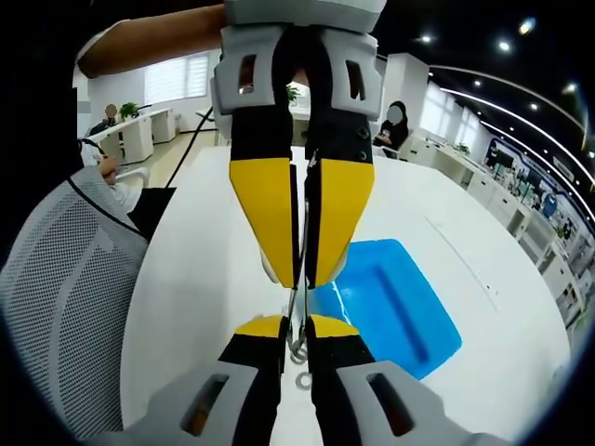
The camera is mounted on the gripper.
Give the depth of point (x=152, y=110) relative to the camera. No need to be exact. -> approx. 2.9 metres
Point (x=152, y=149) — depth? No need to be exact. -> approx. 2.5 metres
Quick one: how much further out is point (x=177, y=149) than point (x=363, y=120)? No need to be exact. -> approx. 2.7 metres
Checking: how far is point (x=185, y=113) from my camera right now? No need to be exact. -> approx. 3.3 metres
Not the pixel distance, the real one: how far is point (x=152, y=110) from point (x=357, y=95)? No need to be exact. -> approx. 5.1 metres
